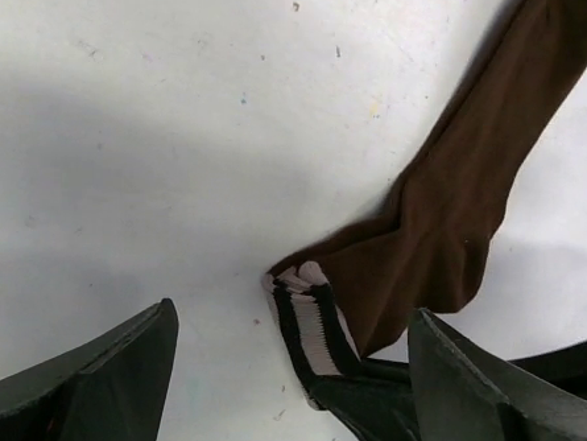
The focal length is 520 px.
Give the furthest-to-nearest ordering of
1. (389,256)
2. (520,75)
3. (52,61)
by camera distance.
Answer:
(520,75)
(389,256)
(52,61)

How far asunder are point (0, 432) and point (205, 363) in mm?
150

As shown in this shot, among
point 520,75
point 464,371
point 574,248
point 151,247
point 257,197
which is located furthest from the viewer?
point 574,248

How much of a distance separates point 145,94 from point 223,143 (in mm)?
33

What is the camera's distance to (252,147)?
20.0cm

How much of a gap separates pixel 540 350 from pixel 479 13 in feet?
0.89

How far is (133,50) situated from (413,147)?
139mm

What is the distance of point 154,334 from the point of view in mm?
128

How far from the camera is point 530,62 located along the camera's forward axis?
11.13 inches

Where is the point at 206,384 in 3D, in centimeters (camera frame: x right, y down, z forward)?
(-3.7, 7.0, 21.6)

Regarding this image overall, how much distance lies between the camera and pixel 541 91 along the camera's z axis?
11.67 inches

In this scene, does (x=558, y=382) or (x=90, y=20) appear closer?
(x=90, y=20)

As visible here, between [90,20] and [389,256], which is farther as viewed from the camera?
[389,256]

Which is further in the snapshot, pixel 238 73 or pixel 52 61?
pixel 238 73

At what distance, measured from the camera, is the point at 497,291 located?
1.098 feet

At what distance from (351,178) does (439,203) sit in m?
0.06

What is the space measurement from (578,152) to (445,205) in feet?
0.47

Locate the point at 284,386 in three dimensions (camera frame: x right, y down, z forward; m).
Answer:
(-0.004, 0.079, 0.243)

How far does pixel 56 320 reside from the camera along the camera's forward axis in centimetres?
17.3

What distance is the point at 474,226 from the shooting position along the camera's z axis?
11.40 inches

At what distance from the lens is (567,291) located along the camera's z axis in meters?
0.40

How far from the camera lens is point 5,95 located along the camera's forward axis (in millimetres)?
149

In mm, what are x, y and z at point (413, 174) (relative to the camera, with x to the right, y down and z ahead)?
(59, -22, 252)
